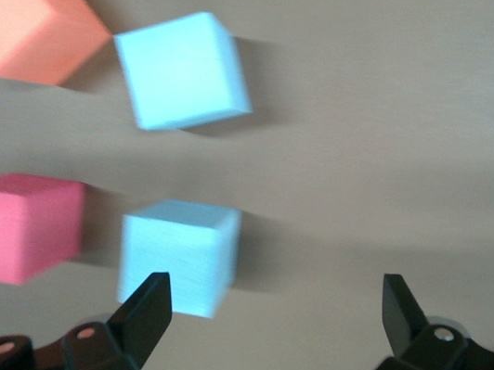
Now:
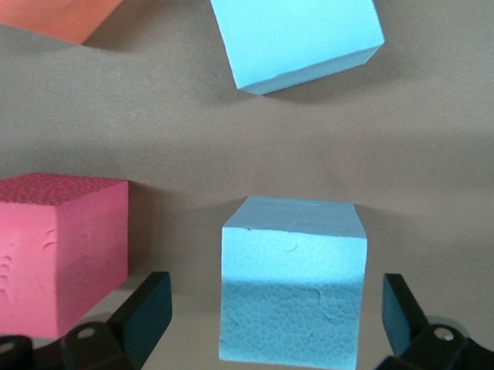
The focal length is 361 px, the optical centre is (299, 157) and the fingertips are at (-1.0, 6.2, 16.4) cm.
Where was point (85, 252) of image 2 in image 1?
[45, 230]
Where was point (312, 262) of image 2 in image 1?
[183, 242]
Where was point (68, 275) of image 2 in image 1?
[32, 245]
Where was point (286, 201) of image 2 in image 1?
[189, 204]
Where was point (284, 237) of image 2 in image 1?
[166, 225]
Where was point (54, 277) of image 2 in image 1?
[22, 245]
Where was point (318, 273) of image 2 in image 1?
[186, 249]
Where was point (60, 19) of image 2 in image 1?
[41, 72]
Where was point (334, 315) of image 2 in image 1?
[196, 278]
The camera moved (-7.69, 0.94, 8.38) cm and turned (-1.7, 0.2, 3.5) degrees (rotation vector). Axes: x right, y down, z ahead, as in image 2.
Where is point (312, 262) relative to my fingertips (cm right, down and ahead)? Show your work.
Same point in image 1: (183, 242)
Lens distortion: small
With the camera's turn undone = (183, 242) rotated by (1.7, -0.2, -3.5) degrees = (187, 238)
Disparity in x = 187 - 312 = -125 px
Pixels from centre = 187 - 299 = -112 px
Depth = (focal length * move right - pixels from centre * move ahead) / disparity = (361 * (-7.69) - (-112) * 8.38) / (-125) = (-2776.09 - (-938.56)) / (-125) = -1837.53 / (-125) = 14.7 cm
Right of the camera = (x - centre x) * depth / focal length = (312 - 299) * 14.7 / 361 = 0.5 cm
Down from the camera = (y - centre y) * depth / focal length = (262 - 157) * 14.7 / 361 = 4.3 cm
Offset = (right, down, depth) - fingertips = (0.5, 4.3, 14.7) - (-1.0, 6.2, 16.4) = (1.5, -1.9, -1.7) cm
Would closing now pinch that exact spot? no
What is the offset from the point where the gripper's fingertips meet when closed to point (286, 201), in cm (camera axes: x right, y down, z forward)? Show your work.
Same point in image 1: (189, 204)
Lens distortion: small
With the camera's turn undone = (189, 204) rotated by (1.7, -0.2, -3.5) degrees = (191, 200)
Disparity in x = 191 - 286 = -95 px
Pixels from centre = 191 - 299 = -108 px
Depth = (focal length * move right - pixels from centre * move ahead) / disparity = (361 * (-7.69) - (-108) * 8.38) / (-95) = (-2776.09 - (-905.04)) / (-95) = -1871.05 / (-95) = 19.7 cm
Right of the camera = (x - centre x) * depth / focal length = (286 - 299) * 19.7 / 361 = -0.7 cm
Down from the camera = (y - centre y) * depth / focal length = (201 - 157) * 19.7 / 361 = 2.4 cm
Offset = (right, down, depth) - fingertips = (-0.7, 2.4, 19.7) - (-1.0, 6.2, 16.4) = (0.3, -3.8, 3.3) cm
Would closing now pinch that exact spot? no
